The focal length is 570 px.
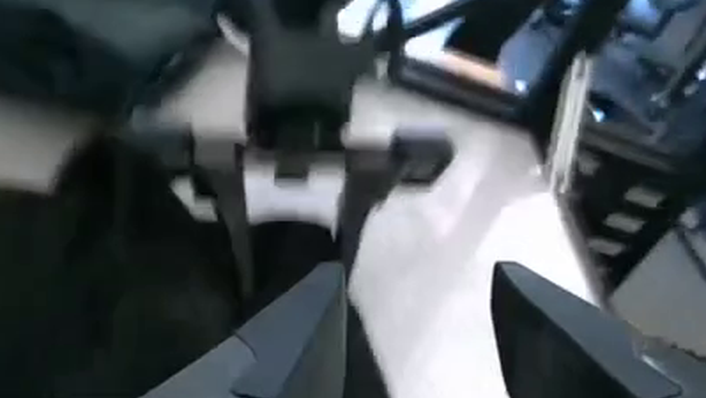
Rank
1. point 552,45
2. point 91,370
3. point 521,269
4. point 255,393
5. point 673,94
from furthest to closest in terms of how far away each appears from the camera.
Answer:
point 673,94, point 552,45, point 91,370, point 521,269, point 255,393

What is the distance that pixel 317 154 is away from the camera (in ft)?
1.120

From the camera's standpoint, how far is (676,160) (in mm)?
689

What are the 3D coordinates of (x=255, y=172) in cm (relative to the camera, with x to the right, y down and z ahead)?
(-7.3, -2.0, 43.2)

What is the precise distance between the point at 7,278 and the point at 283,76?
0.557 feet

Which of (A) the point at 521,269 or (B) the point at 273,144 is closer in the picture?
(A) the point at 521,269

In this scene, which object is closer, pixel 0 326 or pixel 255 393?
pixel 255 393

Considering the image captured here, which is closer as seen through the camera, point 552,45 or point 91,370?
point 91,370

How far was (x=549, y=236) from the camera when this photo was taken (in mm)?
502

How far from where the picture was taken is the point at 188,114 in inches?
17.92

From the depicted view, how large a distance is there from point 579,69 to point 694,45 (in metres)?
3.001

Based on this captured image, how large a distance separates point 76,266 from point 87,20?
0.173 metres

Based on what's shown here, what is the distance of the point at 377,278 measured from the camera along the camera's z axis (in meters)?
0.388

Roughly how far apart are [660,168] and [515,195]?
0.252m

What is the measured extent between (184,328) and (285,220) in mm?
116

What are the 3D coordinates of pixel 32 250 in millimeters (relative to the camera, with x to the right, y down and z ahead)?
(-166, 26, 298)

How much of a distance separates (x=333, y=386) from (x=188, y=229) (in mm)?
269

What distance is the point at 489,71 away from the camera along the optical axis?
0.704 metres

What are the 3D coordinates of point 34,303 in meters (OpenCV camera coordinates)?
(-0.152, 0.050, 0.275)

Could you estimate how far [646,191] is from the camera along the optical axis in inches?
27.13

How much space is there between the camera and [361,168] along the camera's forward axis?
0.333 m

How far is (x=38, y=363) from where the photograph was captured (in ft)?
0.828

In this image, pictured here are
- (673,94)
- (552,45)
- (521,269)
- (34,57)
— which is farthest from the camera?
(673,94)
